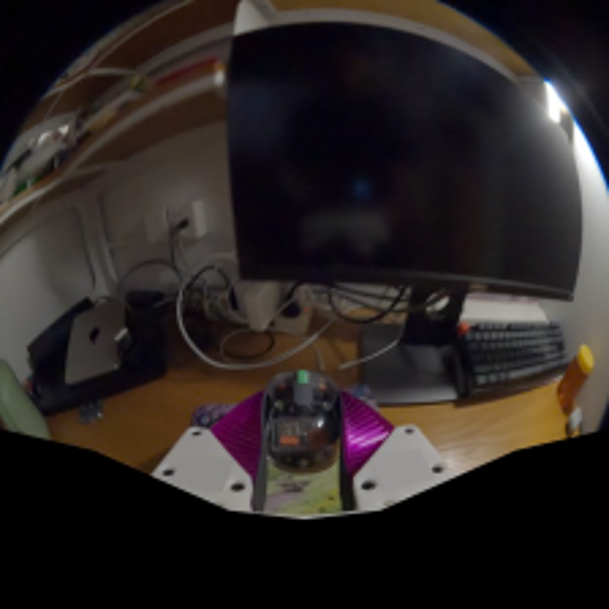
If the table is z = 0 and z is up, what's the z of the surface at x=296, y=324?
Measured up from the table, the surface at x=296, y=324 is at 18mm.
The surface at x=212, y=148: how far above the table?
Measured up from the table, the surface at x=212, y=148 is at 373mm.
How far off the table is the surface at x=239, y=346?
The surface at x=239, y=346 is 0mm above the table.
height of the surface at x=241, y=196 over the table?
Measured up from the table, the surface at x=241, y=196 is at 273mm.
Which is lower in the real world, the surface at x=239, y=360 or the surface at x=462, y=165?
The one that's lower is the surface at x=239, y=360.
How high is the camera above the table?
The lens's height over the table is 294mm.
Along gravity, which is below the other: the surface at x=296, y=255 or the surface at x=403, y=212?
Of the surface at x=296, y=255 and the surface at x=403, y=212, the surface at x=296, y=255 is lower.
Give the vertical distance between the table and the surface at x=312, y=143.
Relative to the table, the height of the surface at x=312, y=143 is 322mm.
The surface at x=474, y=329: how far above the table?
Relative to the table, the height of the surface at x=474, y=329 is 74mm.
